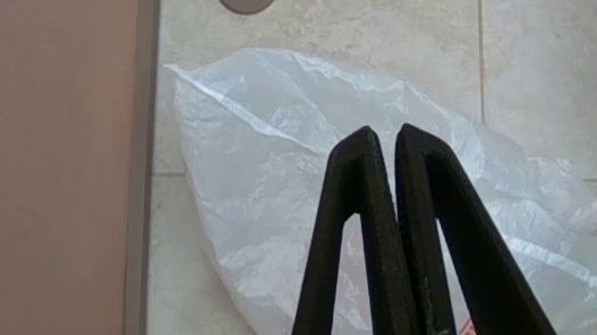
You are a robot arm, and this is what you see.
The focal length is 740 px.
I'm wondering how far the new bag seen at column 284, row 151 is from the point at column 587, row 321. approx. 26.3 centimetres
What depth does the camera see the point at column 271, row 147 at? approx. 53.2 centimetres
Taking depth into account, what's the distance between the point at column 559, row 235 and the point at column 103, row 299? approx. 34.0 centimetres
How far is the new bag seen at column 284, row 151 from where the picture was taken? approx. 53.8 centimetres
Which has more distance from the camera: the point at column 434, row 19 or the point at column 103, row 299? the point at column 434, row 19
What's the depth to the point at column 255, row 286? approx. 53.3 centimetres
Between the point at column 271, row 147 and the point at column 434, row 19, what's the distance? approx. 26.2 centimetres
